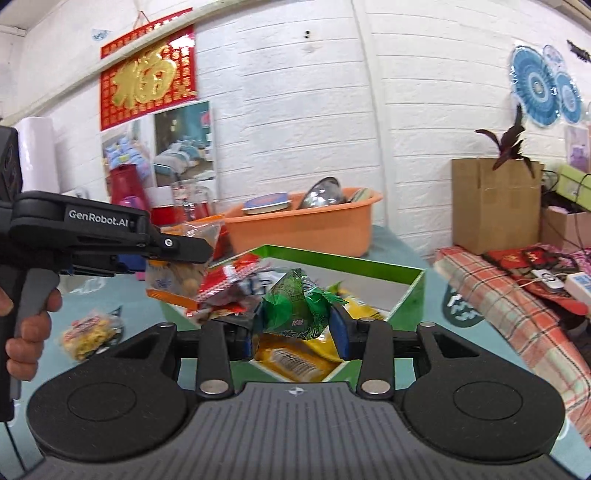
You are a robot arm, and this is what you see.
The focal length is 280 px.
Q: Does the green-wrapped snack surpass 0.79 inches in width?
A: Yes
